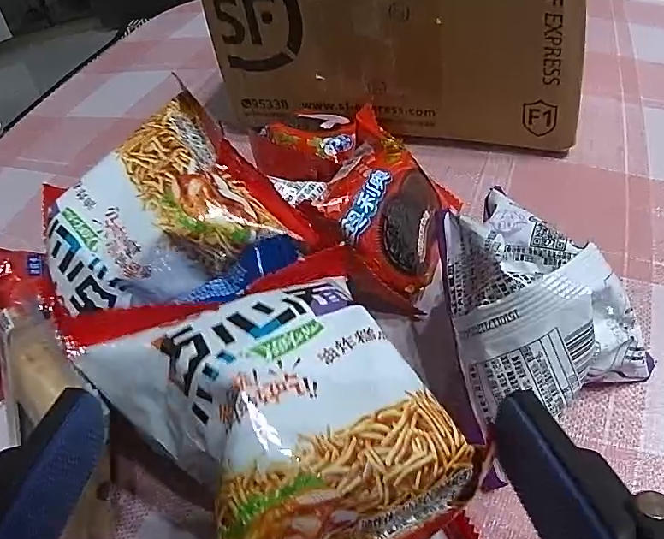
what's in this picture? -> a pile of colourful packaged snacks sits on a pink and white checked cloth in front of a cardboard box, with gripper jaws at the bottom edges.
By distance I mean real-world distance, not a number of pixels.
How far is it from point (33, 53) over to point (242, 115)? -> Roughly 301 centimetres.
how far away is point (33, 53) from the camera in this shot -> Roughly 255 centimetres.
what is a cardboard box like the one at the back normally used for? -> shipping things
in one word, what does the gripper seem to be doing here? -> grasping
